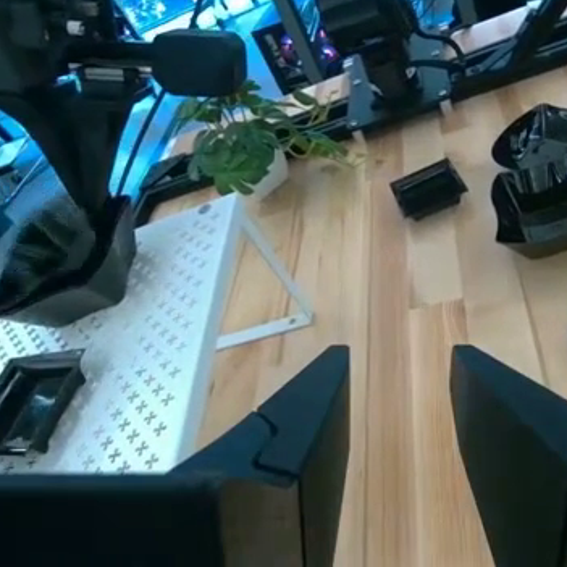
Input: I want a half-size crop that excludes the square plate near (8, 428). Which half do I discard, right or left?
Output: left
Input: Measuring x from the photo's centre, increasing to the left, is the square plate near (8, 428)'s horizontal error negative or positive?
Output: positive
